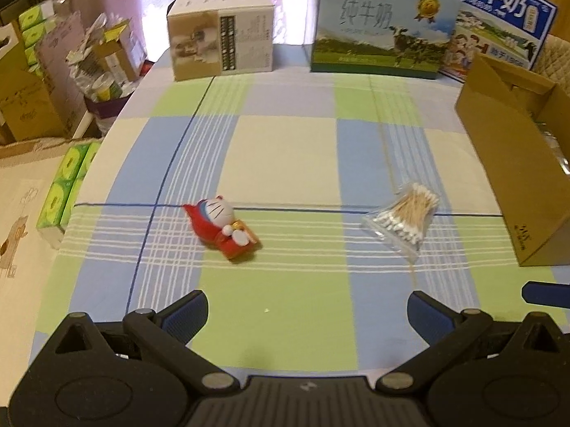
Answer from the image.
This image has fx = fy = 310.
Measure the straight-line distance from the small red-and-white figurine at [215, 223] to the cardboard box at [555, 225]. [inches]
~14.3 inches.

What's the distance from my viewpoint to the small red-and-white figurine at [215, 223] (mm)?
~281 millimeters.

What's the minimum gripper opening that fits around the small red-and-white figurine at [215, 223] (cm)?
~4.0 centimeters.

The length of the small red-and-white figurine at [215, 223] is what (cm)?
~6.6 centimeters.

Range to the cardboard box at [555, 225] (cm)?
~26.1 centimeters.

